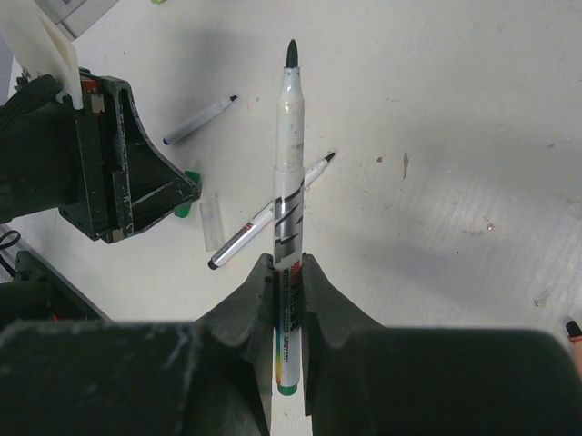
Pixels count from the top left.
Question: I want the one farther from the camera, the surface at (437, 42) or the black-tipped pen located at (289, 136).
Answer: That's the surface at (437, 42).

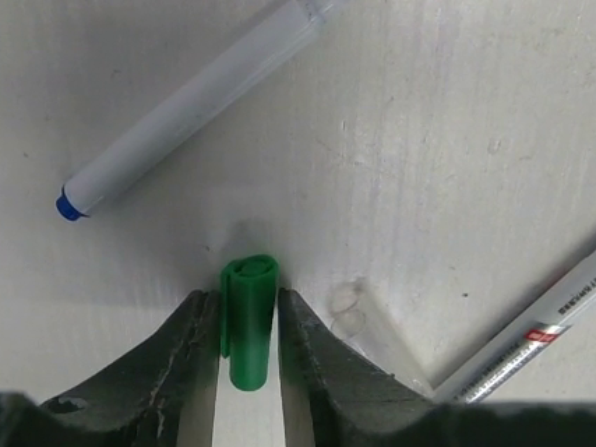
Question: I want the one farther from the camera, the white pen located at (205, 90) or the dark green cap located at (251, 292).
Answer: That's the dark green cap.

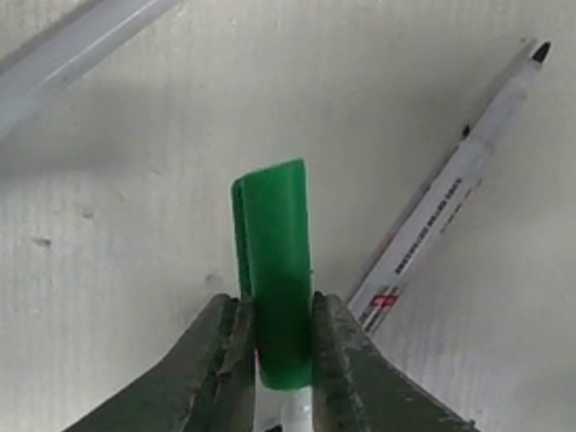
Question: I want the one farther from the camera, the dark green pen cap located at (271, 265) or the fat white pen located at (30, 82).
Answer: That's the fat white pen.

